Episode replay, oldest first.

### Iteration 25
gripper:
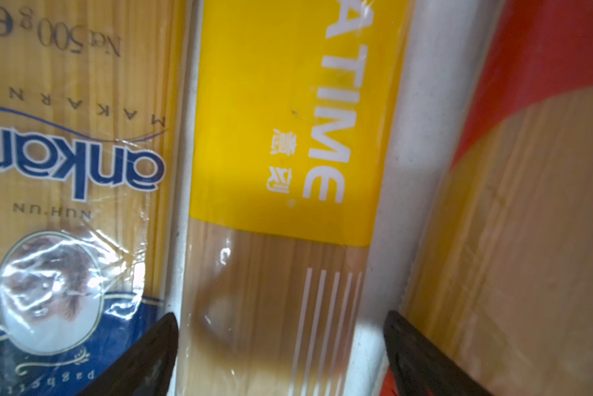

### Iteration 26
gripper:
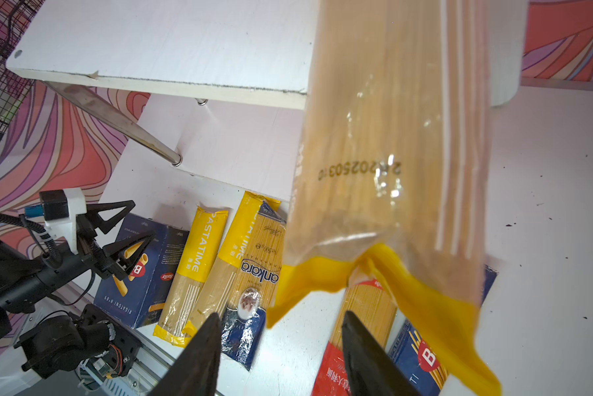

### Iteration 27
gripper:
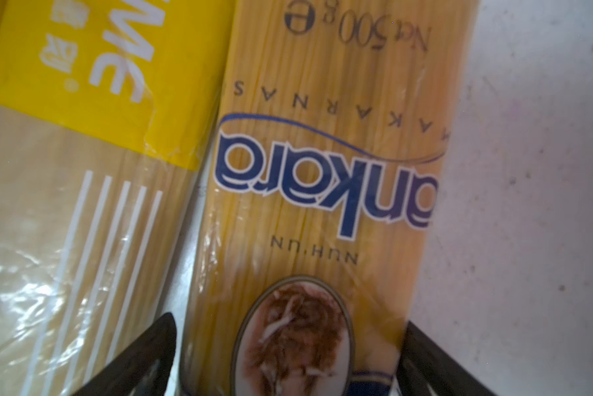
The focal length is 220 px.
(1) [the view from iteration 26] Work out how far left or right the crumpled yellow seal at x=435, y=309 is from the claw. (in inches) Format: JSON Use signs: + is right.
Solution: {"right_in": 1.8}
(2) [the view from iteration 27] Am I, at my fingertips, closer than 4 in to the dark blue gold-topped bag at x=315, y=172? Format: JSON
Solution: {"estimate": true}
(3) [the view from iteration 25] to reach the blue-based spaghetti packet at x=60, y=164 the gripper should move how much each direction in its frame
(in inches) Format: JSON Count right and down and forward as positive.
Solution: {"right_in": -3.5, "down_in": -2.3, "forward_in": 1.0}
